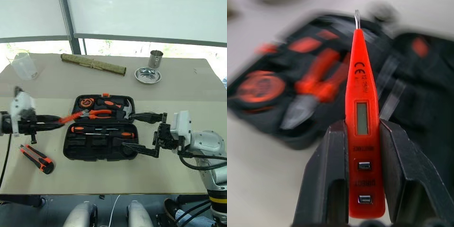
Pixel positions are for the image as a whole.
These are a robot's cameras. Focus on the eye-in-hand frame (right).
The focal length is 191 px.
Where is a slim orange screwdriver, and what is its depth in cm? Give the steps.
Pixel: (361, 108)
Endpoints: (345, 115), (378, 113)
Size in the image = sqrt((378 - 345)^2 + (115 - 113)^2) = 33 px
Actual size: about 1.6 cm
Distance from the camera = focal length * actual size / size in the image = 191 * 1.6 / 33 = 9.3 cm
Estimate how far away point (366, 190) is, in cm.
8.2
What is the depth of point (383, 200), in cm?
8.2
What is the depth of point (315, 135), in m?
0.19
